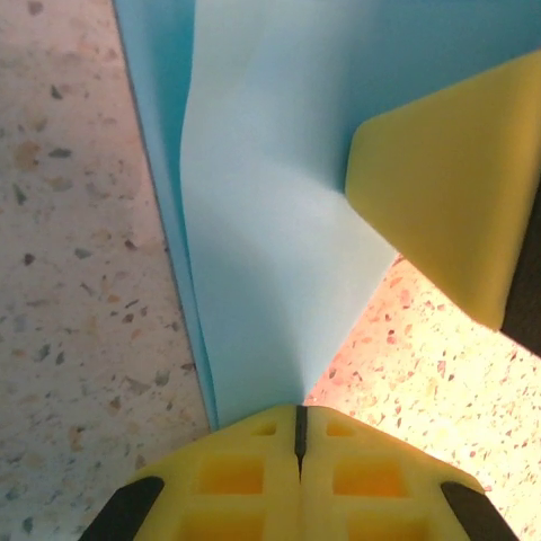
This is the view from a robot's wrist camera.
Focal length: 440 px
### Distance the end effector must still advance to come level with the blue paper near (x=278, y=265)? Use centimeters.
For the fingertips to be even with the blue paper near (x=278, y=265), the arm must advance 0.7 cm.

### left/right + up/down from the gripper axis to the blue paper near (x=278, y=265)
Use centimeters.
The alignment correction needed for the blue paper near (x=278, y=265) in the tool frame is 0.4 cm left and 3.6 cm up.

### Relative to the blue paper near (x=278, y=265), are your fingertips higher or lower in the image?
In the image, the fingertips appear lower than the blue paper near (x=278, y=265).

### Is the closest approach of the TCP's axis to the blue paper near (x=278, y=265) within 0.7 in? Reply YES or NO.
NO.

